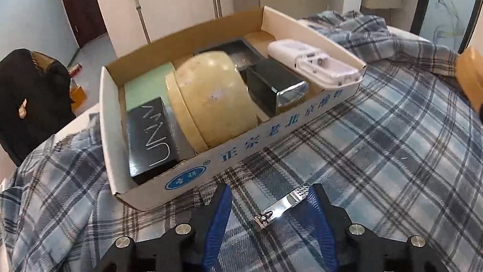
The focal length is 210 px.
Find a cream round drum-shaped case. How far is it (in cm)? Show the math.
Location: (213, 90)
Endpoints: (187, 110), (243, 82)
Apparent span = √((243 − 187)² + (110 − 82)²) = 63 px
Actual span ≈ 3.8 cm
Depth = focal length × actual span ÷ apparent span = 210 × 3.8 ÷ 63 = 12.7 cm
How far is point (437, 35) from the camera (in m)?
1.624
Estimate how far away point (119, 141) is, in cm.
15.5
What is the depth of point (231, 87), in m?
0.124
